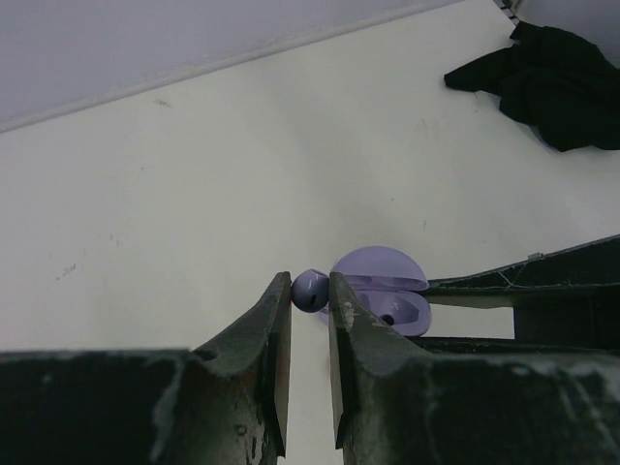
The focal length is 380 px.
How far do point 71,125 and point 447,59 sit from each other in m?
0.63

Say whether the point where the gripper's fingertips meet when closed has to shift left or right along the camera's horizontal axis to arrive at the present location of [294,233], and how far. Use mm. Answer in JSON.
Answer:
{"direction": "left", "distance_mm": 26}

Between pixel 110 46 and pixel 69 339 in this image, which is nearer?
pixel 69 339

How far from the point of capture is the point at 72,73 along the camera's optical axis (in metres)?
0.55

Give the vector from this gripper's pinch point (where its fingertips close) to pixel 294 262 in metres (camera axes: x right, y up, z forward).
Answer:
(-0.027, -0.021, 0.355)

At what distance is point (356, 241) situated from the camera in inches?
20.40

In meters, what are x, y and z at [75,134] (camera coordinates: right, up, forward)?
(-0.374, 0.151, 0.580)

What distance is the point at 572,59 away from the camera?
1.824 ft

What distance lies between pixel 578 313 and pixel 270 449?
0.16 meters

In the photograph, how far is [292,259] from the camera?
50.6 centimetres

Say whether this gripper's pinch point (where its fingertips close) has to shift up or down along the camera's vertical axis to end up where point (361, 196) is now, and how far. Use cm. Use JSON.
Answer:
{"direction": "up", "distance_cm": 7.1}

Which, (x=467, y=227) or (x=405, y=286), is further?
(x=467, y=227)

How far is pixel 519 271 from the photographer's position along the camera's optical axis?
0.530 feet

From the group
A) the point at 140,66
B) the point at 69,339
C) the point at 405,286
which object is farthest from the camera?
the point at 140,66

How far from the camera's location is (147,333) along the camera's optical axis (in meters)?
0.46

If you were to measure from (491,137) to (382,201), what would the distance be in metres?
0.22

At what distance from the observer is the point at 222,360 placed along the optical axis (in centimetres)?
7.0

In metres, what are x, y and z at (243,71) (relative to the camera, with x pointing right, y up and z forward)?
(-0.123, 0.272, 0.639)

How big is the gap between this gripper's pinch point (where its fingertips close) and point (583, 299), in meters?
0.12

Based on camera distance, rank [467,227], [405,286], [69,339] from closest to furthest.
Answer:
[405,286], [69,339], [467,227]

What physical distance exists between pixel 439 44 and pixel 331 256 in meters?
0.45

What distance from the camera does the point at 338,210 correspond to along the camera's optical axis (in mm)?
537

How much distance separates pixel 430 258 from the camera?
510 mm

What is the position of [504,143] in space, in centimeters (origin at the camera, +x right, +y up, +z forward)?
(29.5, 13.8, 58.9)

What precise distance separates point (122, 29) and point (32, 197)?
0.27 m

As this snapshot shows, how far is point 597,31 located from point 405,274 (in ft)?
2.40

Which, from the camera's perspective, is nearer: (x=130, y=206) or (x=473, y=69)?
(x=130, y=206)
